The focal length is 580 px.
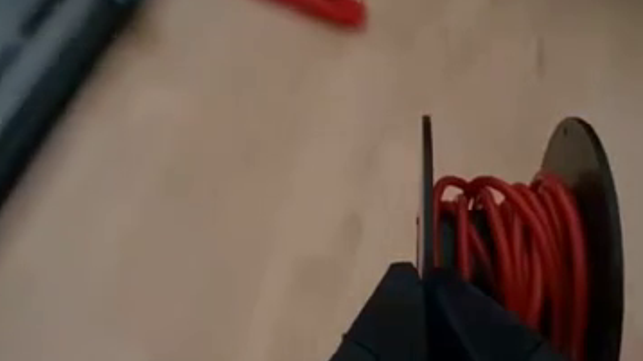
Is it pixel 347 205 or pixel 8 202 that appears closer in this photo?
pixel 347 205

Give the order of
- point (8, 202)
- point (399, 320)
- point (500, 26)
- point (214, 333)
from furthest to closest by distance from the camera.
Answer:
point (500, 26) > point (8, 202) > point (214, 333) > point (399, 320)

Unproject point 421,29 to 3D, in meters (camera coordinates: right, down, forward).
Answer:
(0.071, -0.107, 0.408)

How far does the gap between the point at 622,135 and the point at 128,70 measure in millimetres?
330

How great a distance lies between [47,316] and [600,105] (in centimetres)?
34.2

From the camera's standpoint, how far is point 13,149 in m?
0.368

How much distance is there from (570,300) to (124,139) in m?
0.327

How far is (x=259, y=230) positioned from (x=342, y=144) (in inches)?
2.93

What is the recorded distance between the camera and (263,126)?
1.235 feet

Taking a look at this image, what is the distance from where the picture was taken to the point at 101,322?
1.027 feet

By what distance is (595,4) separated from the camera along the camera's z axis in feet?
1.318

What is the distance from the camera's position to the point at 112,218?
351 millimetres

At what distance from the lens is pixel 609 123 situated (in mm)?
341

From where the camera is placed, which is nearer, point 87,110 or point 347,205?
point 347,205

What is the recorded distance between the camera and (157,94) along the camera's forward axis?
40.4cm

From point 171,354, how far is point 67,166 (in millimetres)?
150

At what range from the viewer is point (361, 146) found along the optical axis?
357 mm

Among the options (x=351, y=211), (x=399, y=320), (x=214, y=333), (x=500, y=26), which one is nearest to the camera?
(x=399, y=320)

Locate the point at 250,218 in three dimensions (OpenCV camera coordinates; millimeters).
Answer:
(-40, 22, 338)

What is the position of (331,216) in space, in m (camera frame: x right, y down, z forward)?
(0.006, 0.020, 0.331)

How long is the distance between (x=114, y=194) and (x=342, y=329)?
164 millimetres

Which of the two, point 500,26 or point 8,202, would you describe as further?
point 500,26

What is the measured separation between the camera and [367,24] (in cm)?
41.9
